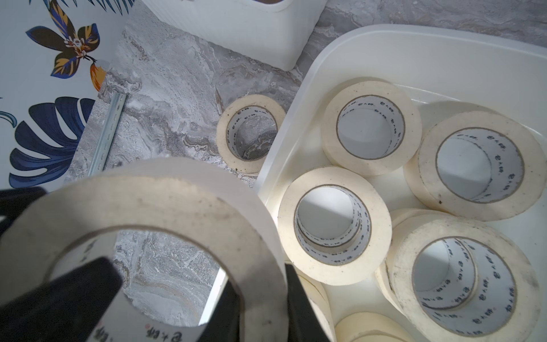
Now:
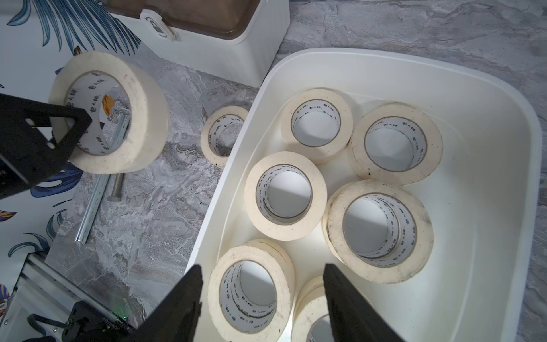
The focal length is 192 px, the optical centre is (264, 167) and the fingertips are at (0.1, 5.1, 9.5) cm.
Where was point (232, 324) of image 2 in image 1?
out of view
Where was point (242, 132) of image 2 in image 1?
[279, 138]
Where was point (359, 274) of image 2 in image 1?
[431, 339]
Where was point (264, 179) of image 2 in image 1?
[302, 198]
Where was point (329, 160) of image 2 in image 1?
[381, 175]
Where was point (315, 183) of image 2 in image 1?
[376, 215]
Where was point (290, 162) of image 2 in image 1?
[341, 182]
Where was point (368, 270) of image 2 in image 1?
[445, 337]
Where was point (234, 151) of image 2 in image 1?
[268, 163]
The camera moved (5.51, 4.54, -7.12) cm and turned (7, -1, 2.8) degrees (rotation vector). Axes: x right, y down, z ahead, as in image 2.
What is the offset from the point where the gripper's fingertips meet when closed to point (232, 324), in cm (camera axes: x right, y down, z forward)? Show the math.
In image 1: out of view, so can't triangulate
Depth by eye ~ 25.5 cm
Right of the camera ~ -4.3 cm
Down from the camera ~ 19.5 cm
From the fingertips = (right, down, depth) - fingertips = (-4.3, 19.5, 25.5) - (0.1, 5.1, 9.5) = (-4.4, 14.4, 16.0) cm
Would the fingertips close on that exact spot? no
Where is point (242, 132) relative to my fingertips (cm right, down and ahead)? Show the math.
In image 1: (279, 138)
Lens distortion: small
Corrected for the turn = (279, 138) rotated by (-7, 1, -2.8) degrees = (281, 161)
Shift in x = 281 - 242 = 39 px
Pixels from centre = 281 - 264 = 17 px
Depth = (focal length * move right - pixels from centre * move ahead) / shift = (192 * 5.51 - 17 * (-7.12)) / 39 = (1057.92 - (-121.04)) / 39 = 1178.96 / 39 = 30.2 cm
Right of the camera ~ -3.5 cm
Down from the camera ~ -5.1 cm
From the fingertips = (right, down, depth) - fingertips = (-3.5, -5.1, 30.2) - (0.1, 5.1, 9.5) = (-3.6, -10.2, 20.7) cm
Would the fingertips close on that exact spot? no
